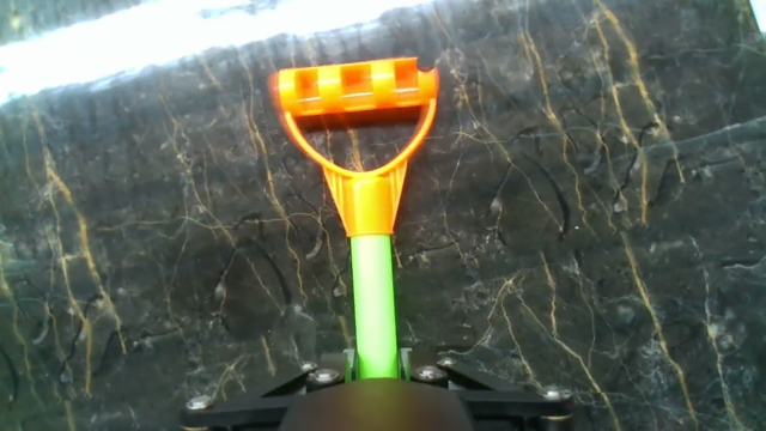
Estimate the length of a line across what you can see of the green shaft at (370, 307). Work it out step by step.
True size ≈ 1.5 cm
Edges: (355, 308), (394, 306)
Apparent size = √((394 − 355)² + (308 − 306)²) = 39 px
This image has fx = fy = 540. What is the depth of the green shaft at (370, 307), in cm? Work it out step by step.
Depth = focal length × true size / apparent size = 540 × 1.5 / 39 = 20.8 cm
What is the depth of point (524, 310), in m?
0.269
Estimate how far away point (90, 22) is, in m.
0.284
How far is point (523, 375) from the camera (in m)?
0.267
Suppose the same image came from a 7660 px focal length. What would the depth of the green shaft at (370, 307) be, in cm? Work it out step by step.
Depth = focal length × true size / apparent size = 7660 × 1.5 / 39 = 294.6 cm
